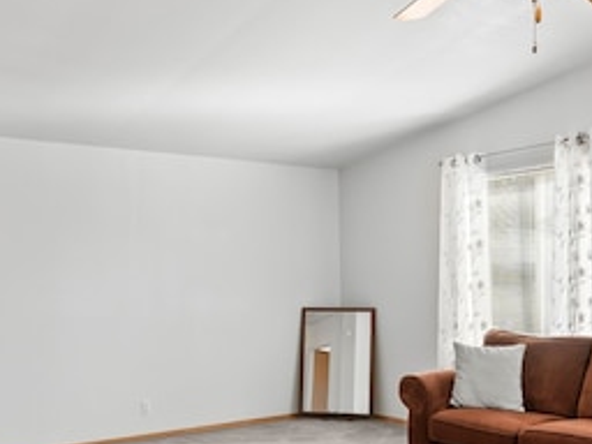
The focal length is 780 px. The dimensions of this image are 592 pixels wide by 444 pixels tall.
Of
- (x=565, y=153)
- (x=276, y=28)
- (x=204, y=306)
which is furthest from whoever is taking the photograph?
(x=204, y=306)

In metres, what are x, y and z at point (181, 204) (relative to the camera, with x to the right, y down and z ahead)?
(-0.94, -0.13, 6.42)

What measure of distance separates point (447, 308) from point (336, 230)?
1663 mm

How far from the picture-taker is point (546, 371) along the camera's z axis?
462cm

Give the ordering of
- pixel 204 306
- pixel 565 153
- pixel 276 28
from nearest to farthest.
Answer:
pixel 276 28
pixel 565 153
pixel 204 306

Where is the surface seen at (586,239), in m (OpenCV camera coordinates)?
(1.90, 0.12, 5.11)

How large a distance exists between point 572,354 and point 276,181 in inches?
127

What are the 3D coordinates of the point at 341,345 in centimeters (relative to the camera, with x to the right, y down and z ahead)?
(40, 111, 683)

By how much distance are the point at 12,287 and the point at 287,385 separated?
102 inches

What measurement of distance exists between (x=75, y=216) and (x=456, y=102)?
9.71ft

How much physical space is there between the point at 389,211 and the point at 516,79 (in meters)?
1.78

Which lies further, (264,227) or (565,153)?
(264,227)

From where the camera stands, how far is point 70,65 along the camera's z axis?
4.49 m

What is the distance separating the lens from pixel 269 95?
5.31m

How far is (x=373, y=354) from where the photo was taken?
6.85 meters

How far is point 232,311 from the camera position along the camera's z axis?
6648 millimetres

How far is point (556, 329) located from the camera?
526cm

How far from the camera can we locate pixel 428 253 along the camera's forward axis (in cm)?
645

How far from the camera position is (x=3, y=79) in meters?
4.60

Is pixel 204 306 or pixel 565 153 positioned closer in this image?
pixel 565 153

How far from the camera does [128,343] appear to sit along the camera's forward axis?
6.06 m

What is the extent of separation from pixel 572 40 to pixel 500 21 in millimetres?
630
